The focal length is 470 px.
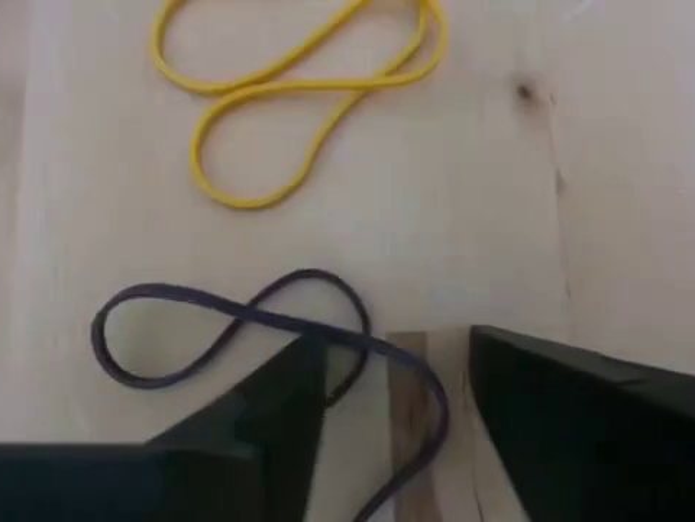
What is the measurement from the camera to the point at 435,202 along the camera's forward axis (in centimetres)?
10.1

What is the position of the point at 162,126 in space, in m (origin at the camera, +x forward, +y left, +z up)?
(0.104, 0.041, 0.030)

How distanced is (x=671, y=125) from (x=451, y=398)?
0.08 m

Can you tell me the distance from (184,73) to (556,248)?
0.298ft

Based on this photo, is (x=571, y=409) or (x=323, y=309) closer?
(x=571, y=409)

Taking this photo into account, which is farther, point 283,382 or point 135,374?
point 135,374

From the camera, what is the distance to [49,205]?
103mm

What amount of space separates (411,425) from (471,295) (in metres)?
0.03

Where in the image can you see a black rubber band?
(239, 322)

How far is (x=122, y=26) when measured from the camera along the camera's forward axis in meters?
0.11

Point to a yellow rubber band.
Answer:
(300,87)

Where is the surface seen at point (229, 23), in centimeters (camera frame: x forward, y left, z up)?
(10.6, 2.7, 5.4)

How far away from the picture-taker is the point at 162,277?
10.1 centimetres

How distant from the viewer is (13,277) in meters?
0.10

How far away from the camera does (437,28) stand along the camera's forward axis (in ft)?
0.35

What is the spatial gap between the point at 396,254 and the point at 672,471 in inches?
2.52

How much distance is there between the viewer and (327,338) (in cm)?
9.9

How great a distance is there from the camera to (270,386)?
0.247 feet
